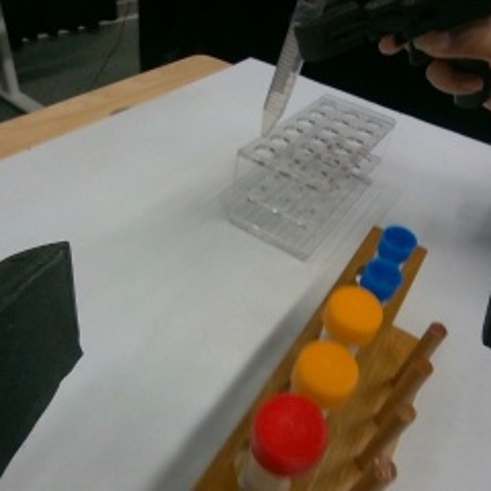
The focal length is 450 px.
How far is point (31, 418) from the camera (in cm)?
7.5
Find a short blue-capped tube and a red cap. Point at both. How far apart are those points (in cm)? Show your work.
Short blue-capped tube: at (381, 273), depth: about 19.1 cm
Red cap: at (289, 432), depth: about 12.1 cm
Offset in the image plane: about 6.2 cm
Depth offset = 19.1 - 12.1 = 7.0 cm
Total distance = sqrt(offset in the image plane^2 + depth offset^2) = sqrt(6.2^2 + 7.0^2) = 9.4 cm
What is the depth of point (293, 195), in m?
0.34
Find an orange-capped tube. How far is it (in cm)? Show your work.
Position in the image: (324, 377)
Opposite edges: (300, 357), (353, 391)
Apparent size = sqrt((353 - 300)^2 + (391 - 357)^2) = 63 px
Physical size: about 2.0 cm
Distance from the camera = focal length * physical size / apparent size = 450 * 2.0 / 63 = 14.3 cm
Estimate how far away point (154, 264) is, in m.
0.35
